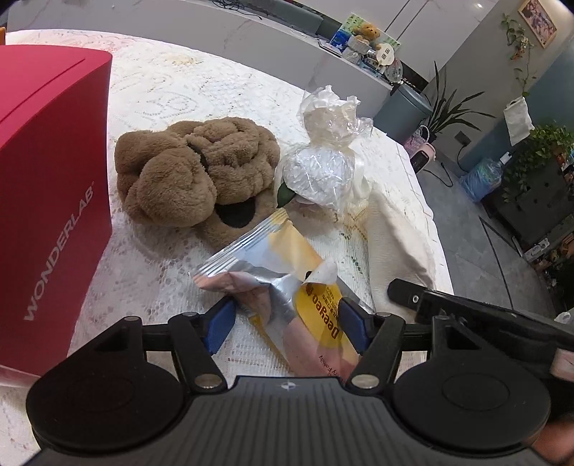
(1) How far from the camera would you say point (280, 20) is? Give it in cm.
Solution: 122.4 centimetres
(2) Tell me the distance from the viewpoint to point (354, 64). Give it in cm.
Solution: 131.1 centimetres
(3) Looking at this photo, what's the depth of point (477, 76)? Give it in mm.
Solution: 1289 millimetres
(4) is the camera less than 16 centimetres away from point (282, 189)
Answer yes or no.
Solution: no
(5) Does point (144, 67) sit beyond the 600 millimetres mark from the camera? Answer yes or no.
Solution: no
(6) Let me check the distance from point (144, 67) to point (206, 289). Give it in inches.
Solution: 12.5 inches
